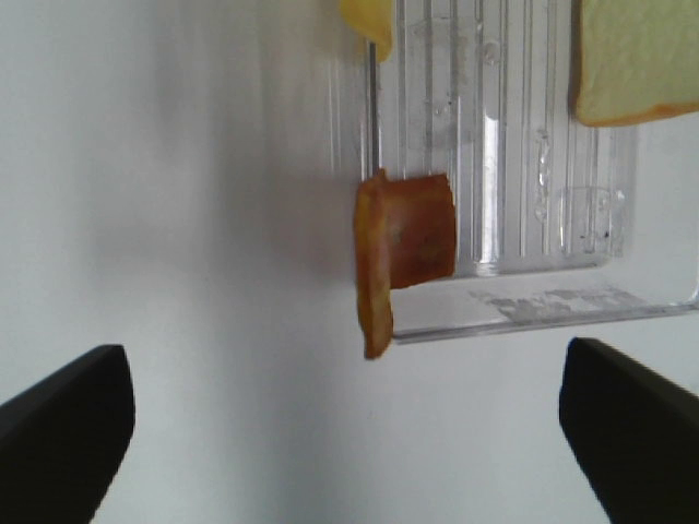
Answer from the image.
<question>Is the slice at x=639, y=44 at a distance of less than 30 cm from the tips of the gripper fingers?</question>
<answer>yes</answer>
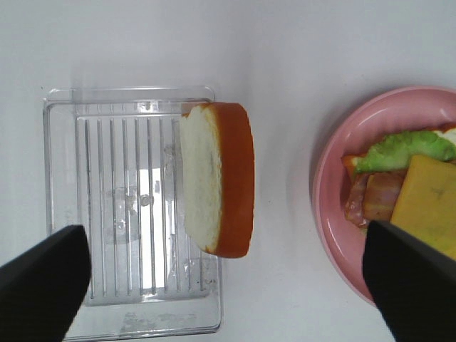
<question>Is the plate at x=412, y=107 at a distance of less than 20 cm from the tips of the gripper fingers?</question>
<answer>no</answer>
